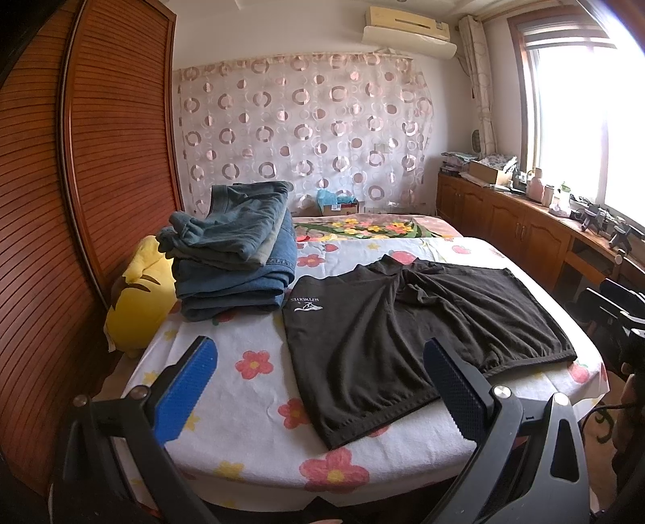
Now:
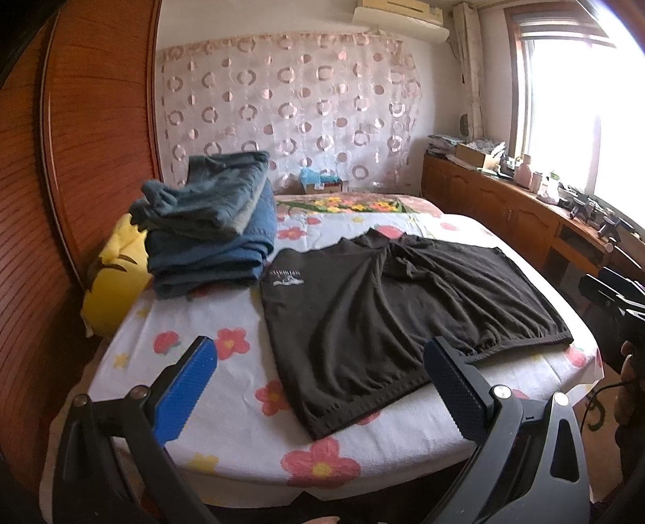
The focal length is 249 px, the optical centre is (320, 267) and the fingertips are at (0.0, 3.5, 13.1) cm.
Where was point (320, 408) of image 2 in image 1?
[336, 422]
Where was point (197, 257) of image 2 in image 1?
[223, 285]
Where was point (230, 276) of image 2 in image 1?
[254, 303]
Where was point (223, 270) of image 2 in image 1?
[247, 297]
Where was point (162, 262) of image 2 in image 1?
[189, 288]
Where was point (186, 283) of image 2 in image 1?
[212, 308]
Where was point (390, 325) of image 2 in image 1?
[400, 349]
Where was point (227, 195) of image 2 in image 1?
[251, 227]
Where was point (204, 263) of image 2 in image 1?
[229, 290]
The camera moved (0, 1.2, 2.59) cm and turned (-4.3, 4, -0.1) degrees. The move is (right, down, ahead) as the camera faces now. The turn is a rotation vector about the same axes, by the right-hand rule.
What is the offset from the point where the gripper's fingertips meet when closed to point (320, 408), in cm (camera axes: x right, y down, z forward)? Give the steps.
Same point in image 1: (336, 422)
Lens distortion: too large to triangulate
Estimated depth ≈ 16.4 cm
Right of the camera ≈ 0.0 cm
Down from the camera ≈ 10.5 cm
From the fingertips = (right, down, depth) − fingertips = (0.0, 10.5, 16.4) − (0.0, 3.5, 13.1) = (0.0, 7.0, 3.3) cm
Between the fingers? no
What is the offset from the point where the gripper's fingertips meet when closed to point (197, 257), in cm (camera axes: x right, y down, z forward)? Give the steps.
Same point in image 1: (223, 285)
Lens distortion: small
Without the rotation = (223, 285) rotated by (4.3, -4, 0.1) degrees = (203, 266)
Disparity in y = 266 − 257 = 9 px, too small to triangulate
Estimated depth ≈ 26.5 cm
Right of the camera ≈ -14.4 cm
Down from the camera ≈ -1.2 cm
From the fingertips = (right, down, depth) − fingertips = (-14.4, -1.2, 26.5) − (0.0, 3.5, 13.1) = (-14.4, -4.7, 13.4) cm
Between the fingers? no
